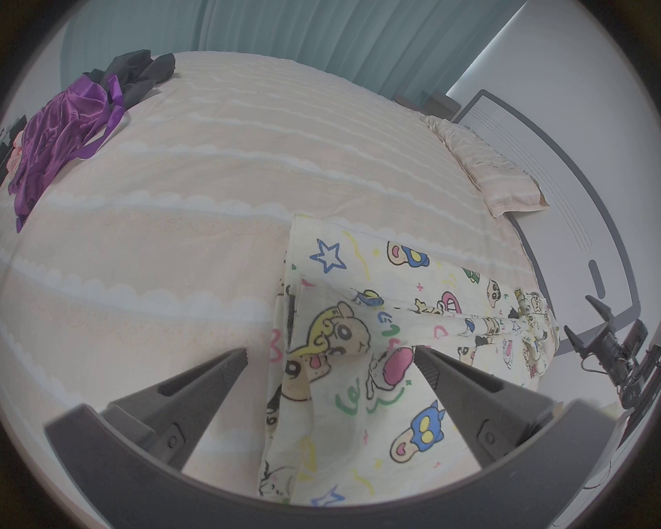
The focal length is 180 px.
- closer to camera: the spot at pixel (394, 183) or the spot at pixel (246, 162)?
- the spot at pixel (246, 162)
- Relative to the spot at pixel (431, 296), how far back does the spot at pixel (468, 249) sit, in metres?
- 0.089 meters
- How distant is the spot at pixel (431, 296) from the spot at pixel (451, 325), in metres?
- 0.035 meters
